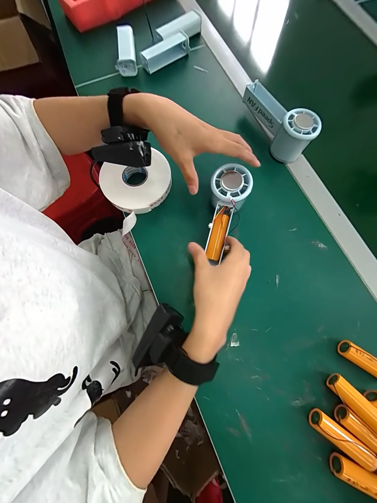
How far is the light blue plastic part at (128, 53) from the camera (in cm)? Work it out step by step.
Edge pixels: (122, 25), (127, 77)
True span ≈ 10.8 cm
Span in the image = √((127 − 122)² + (77 − 25)²) = 52 px
Focal length ≈ 190 px
Distance = focal length × true span / span in the image = 190 × 10.8 / 52 = 39.5 cm
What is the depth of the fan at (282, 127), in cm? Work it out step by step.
Edge pixels: (243, 94), (317, 136)
True span ≈ 14.8 cm
Span in the image = √((317 − 243)² + (136 − 94)²) = 85 px
Distance = focal length × true span / span in the image = 190 × 14.8 / 85 = 33.1 cm
